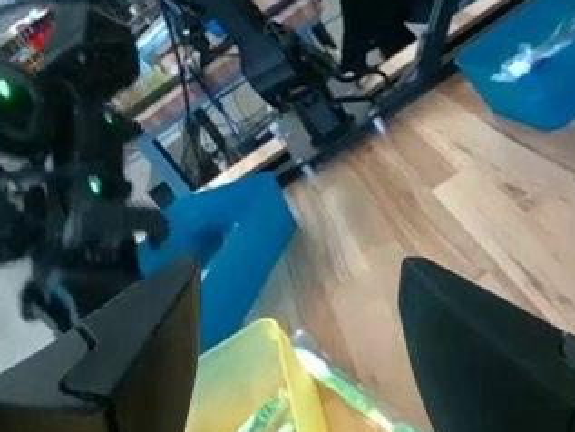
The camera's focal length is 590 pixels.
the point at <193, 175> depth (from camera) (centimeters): 211
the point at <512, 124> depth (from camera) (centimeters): 59
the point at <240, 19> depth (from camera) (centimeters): 67
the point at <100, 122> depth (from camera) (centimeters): 42
